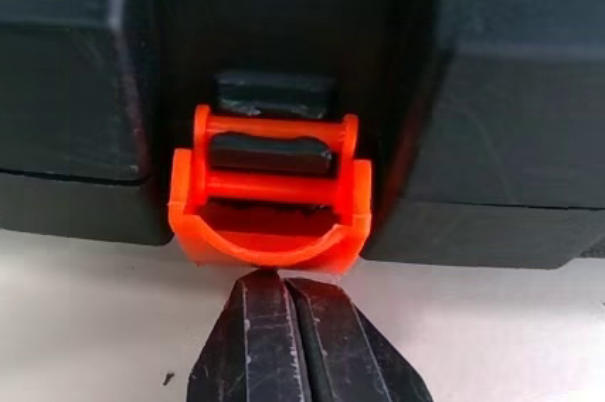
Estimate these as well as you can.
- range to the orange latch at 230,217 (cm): 8
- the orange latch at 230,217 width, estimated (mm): 26
